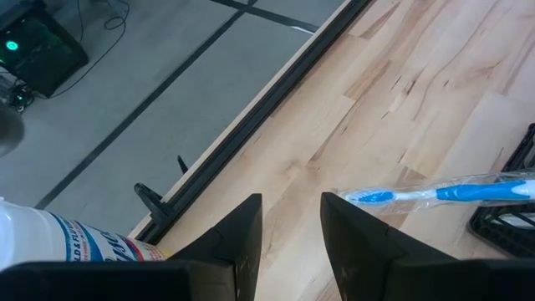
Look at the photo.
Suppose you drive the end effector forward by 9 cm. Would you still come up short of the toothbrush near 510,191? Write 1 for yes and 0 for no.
0
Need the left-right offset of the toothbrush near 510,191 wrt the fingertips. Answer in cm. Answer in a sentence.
To line the gripper up with the toothbrush near 510,191, it needs to move 15.5 cm to the right.
